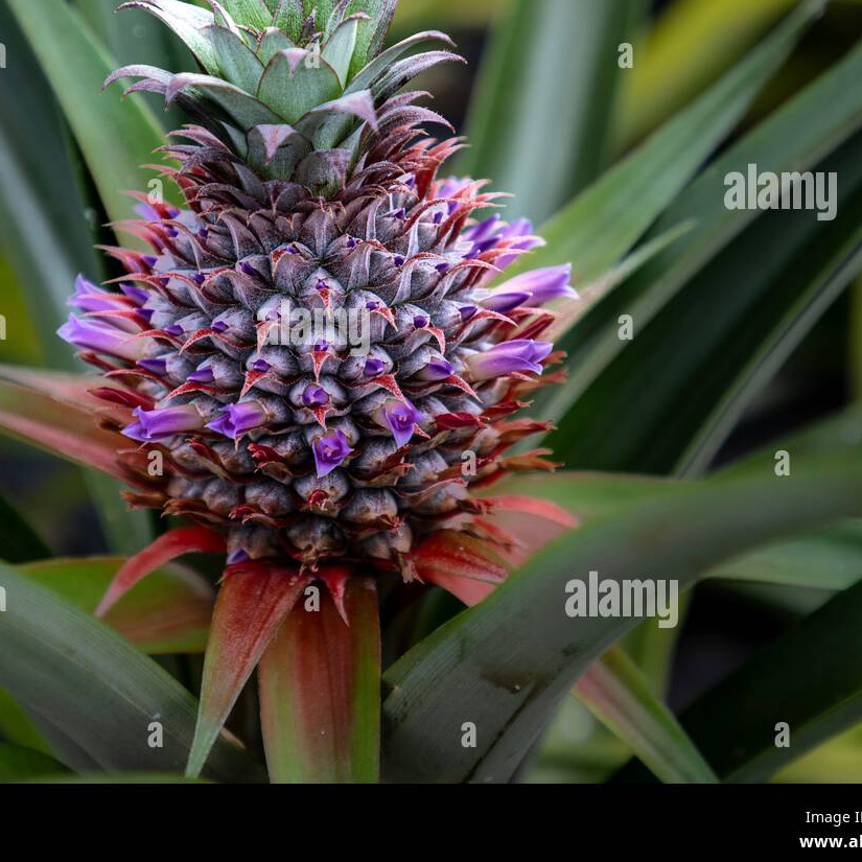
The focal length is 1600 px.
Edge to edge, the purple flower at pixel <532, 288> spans 6 millimeters.
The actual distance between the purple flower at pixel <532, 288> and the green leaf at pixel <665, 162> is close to 54 millimeters.
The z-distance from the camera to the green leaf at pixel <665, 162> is 334 millimeters.
